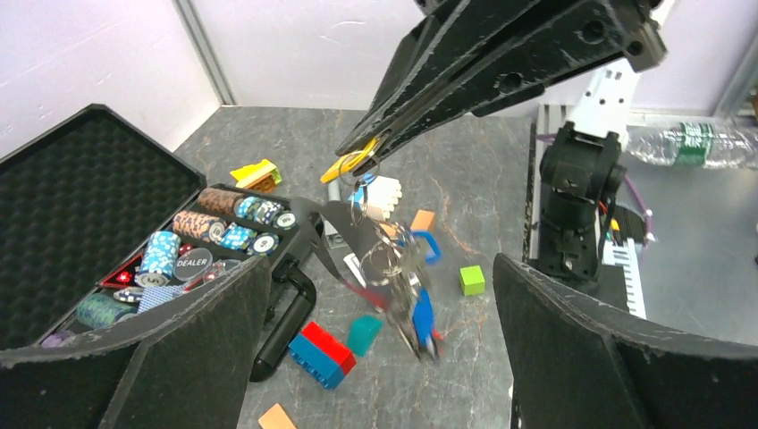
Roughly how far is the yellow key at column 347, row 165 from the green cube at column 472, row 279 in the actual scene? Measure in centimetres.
33.4

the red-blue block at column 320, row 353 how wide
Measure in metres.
0.045

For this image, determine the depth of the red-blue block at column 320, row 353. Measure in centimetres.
41.7

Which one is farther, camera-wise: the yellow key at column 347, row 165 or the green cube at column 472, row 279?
green cube

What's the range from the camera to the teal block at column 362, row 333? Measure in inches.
17.5

